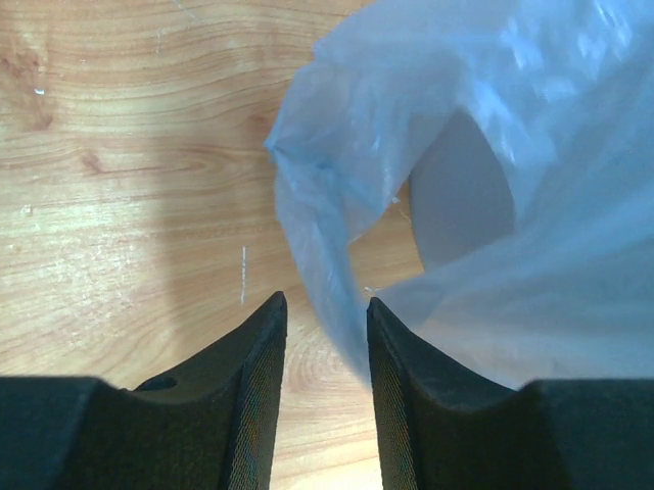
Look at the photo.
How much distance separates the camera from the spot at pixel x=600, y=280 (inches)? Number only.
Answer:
8.1
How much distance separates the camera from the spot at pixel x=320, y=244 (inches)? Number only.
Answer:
6.9
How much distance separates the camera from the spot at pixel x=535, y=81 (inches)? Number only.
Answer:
7.4
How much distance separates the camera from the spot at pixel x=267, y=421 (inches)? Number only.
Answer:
4.3
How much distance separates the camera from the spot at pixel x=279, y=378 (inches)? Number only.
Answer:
5.3
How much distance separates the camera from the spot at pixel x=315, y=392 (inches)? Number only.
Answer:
7.4
